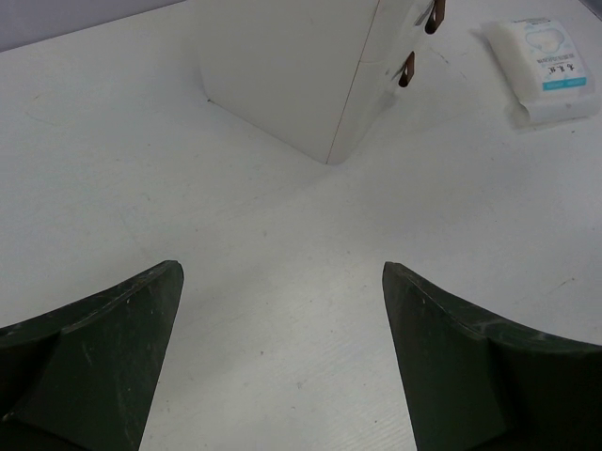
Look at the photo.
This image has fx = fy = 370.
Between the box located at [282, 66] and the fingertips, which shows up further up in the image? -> In the image, the box located at [282, 66] appears further up.
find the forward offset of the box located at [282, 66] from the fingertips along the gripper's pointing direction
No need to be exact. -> The axial distance from the jaws to the box located at [282, 66] is 0.23m.
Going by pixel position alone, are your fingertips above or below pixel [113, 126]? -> The fingertips appear below pixel [113, 126] in the photo.
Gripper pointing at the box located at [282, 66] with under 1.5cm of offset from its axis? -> No
